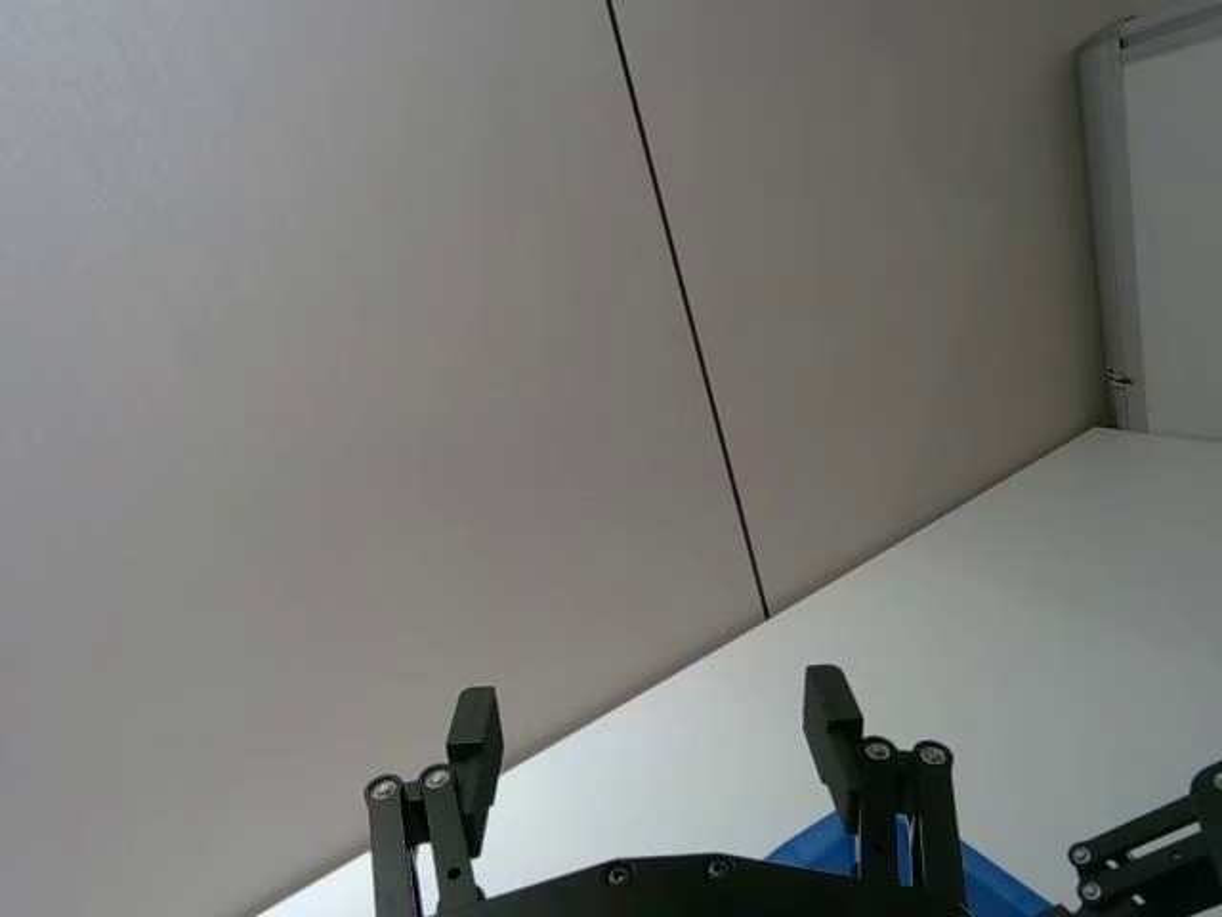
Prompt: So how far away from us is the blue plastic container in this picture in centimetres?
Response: From where the picture was taken, the blue plastic container is about 27.8 cm away.

